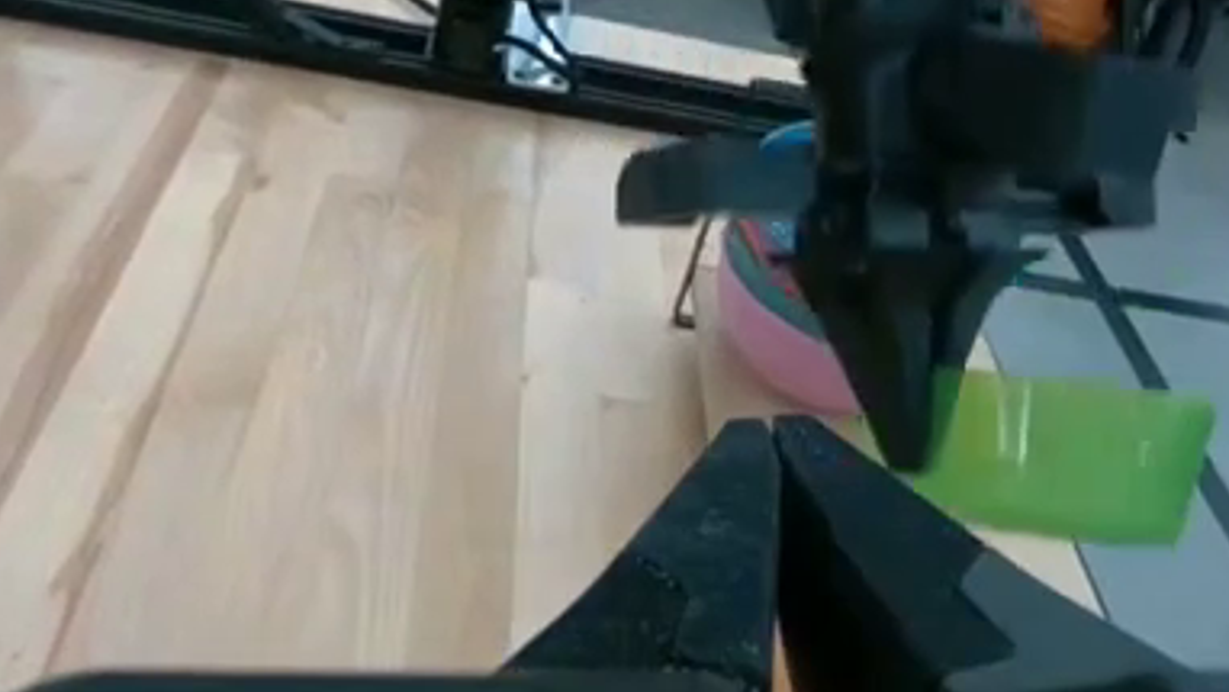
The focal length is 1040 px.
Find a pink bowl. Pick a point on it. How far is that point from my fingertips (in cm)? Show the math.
Where the fingertips would meet: pixel (762, 457), depth ≈ 10.9 cm
Pink bowl: pixel (789, 355), depth ≈ 53.6 cm
Ahead = object depth - fingertip depth = 53.6 - 10.9 = 42.7 cm
Right of the fingertips ≈ 5.6 cm
Down from the fingertips ≈ 2.0 cm
Distance = sqrt(ahead^2 + right^2 + down^2) = sqrt(42.7^2 + 5.6^2 + 2.0^2) = 43.1 cm
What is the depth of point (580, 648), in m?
0.06
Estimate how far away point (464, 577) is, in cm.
49.9
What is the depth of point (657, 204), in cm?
27.9
